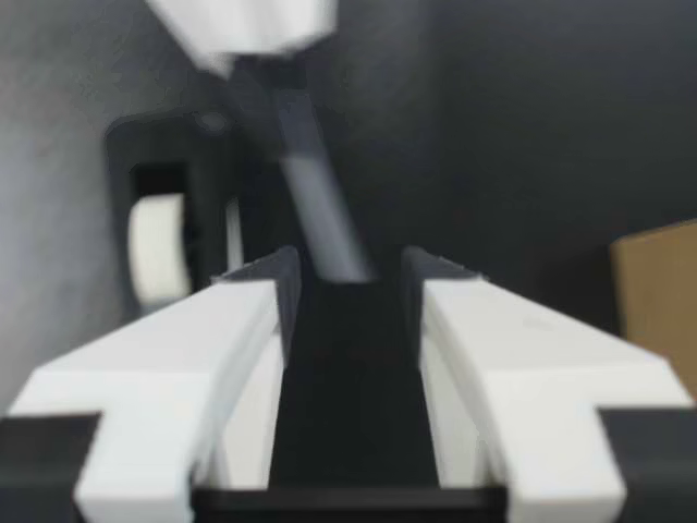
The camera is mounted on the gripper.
Question: Is the camera more than 20 inches away from the point at (27, 140)? Yes or no?
Answer: No

Question: How far is the point at (316, 158) from the point at (627, 260)?
Answer: 6.9 inches

Question: Estimate how far from the lens the point at (627, 260) is.
Answer: 14.4 inches

Question: What's the 3D distance the point at (27, 140) to the point at (623, 85)?
Answer: 12.9 inches

Question: distance camera the point at (331, 53)
Answer: 15.0 inches

Question: What depth does the camera see the point at (316, 158) at?
Answer: 14.9 inches

